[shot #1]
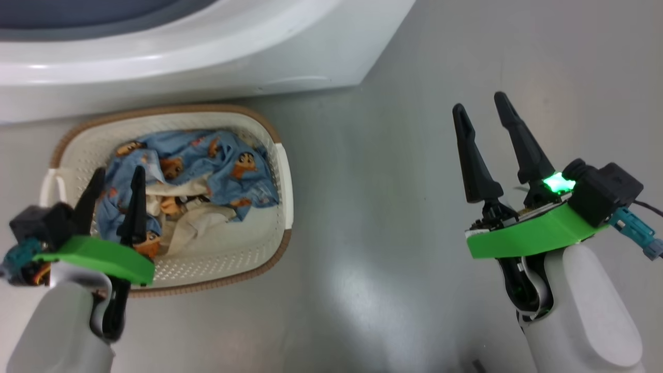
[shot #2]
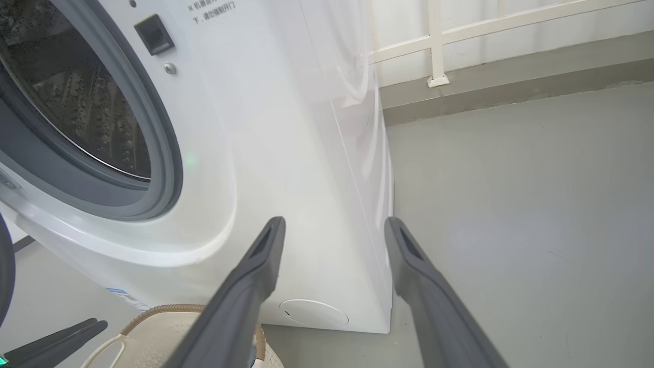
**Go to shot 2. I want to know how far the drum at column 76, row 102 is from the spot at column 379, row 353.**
Somewhere around 622 millimeters.

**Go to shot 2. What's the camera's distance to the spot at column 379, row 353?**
Approximately 362 millimeters.

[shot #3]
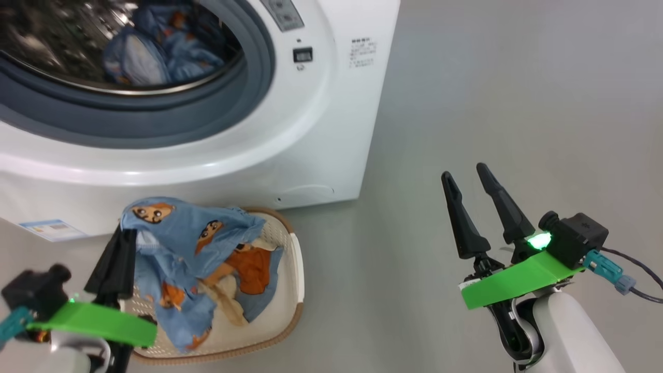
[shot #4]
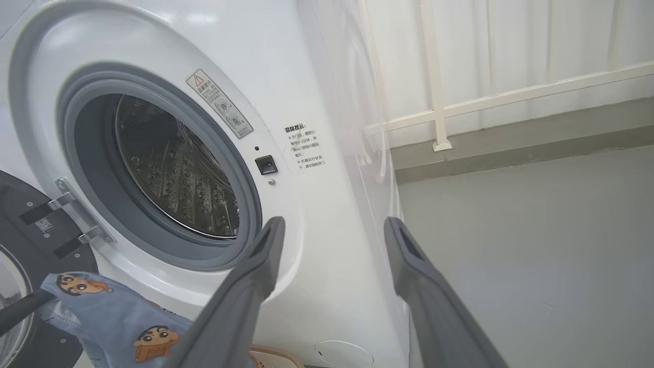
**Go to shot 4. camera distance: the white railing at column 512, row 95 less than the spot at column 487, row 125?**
yes

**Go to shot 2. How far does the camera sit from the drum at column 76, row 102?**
Somewhere near 388 millimeters.

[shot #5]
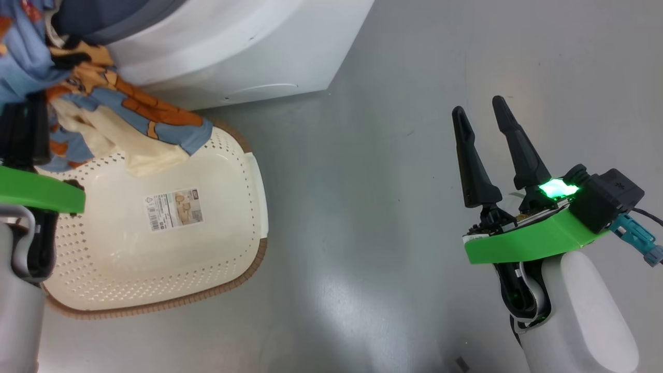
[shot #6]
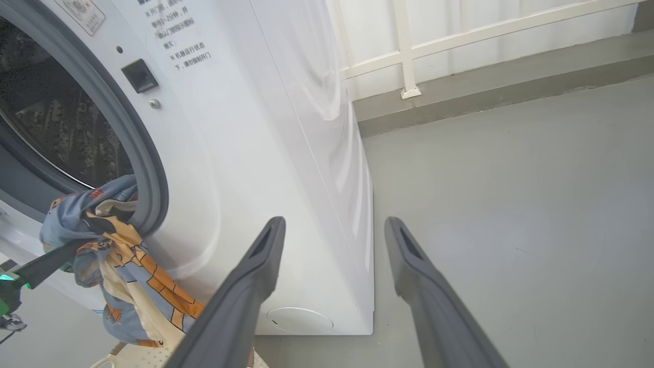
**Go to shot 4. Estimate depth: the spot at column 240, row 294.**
Around 66 millimeters.

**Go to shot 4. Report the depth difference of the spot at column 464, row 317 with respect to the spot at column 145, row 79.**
About -205 millimeters.

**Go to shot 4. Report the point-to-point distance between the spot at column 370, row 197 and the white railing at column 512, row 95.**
Around 815 millimeters, point to point.

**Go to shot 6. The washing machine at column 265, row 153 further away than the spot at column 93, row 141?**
no

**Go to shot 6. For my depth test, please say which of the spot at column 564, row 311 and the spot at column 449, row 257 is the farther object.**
The spot at column 449, row 257.

